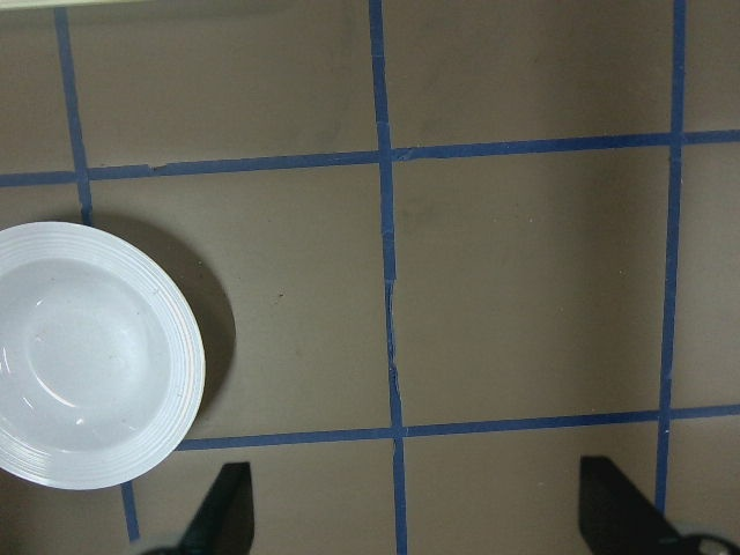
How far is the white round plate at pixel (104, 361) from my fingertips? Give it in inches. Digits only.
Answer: 14.9
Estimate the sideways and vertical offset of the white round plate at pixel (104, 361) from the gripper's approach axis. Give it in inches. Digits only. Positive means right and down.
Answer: (-9.4, 1.8)
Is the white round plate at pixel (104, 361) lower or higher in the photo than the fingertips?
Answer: higher
